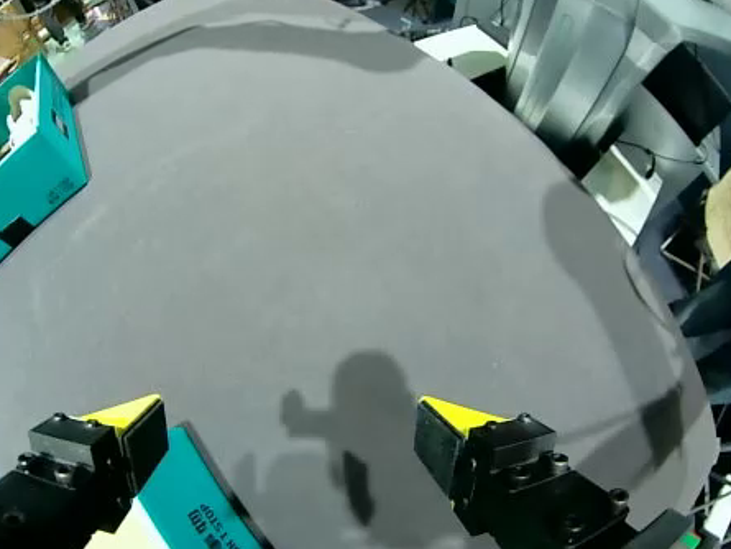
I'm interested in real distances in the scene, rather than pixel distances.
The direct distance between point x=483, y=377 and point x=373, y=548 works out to 0.211 m.
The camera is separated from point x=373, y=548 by 0.272 m.
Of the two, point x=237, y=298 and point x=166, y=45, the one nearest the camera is point x=237, y=298.
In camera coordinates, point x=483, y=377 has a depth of 0.344 m.
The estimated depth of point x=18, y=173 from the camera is 0.280 m.
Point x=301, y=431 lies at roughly 0.312 m from the camera.
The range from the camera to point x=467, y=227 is 0.404 m.
